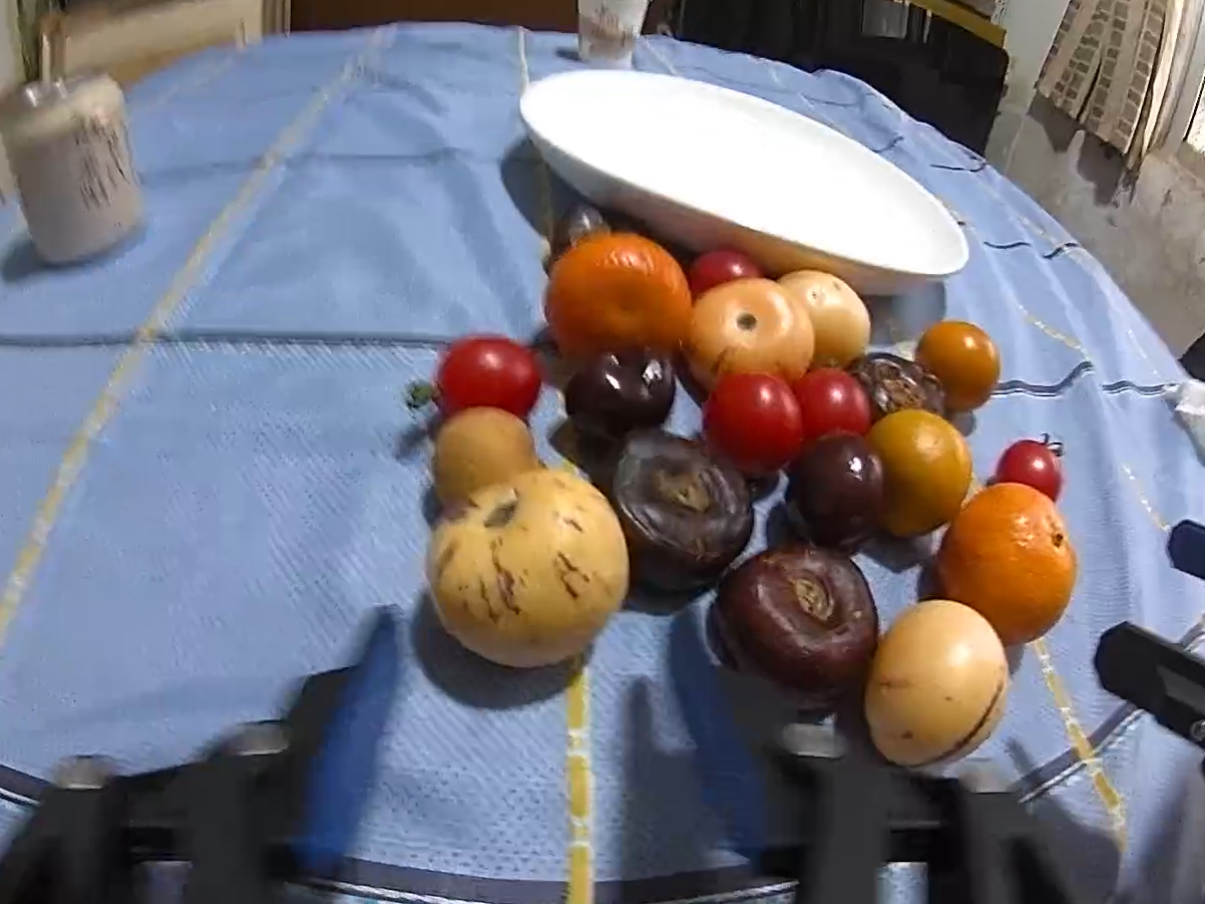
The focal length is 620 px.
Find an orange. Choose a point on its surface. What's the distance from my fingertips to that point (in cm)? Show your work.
Where the fingertips would meet: at (530, 630), depth ≈ 13.1 cm
Orange: at (617, 295), depth ≈ 17.6 cm
Forward = object depth − fingertip depth = 17.6 − 13.1 = 4.5 cm
Right of the fingertips ≈ 2.5 cm
Down from the fingertips ≈ -8.6 cm
Total distance = √(forward² + right² + down²) = √(4.5² + 2.5² + (-8.6)²) = 10.0 cm
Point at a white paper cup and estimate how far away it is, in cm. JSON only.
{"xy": [611, 9], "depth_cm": 45.7}
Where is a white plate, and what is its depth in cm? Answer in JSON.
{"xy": [717, 168], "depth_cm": 32.5}
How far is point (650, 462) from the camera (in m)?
0.149
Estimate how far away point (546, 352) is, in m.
0.205
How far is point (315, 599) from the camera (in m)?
0.139
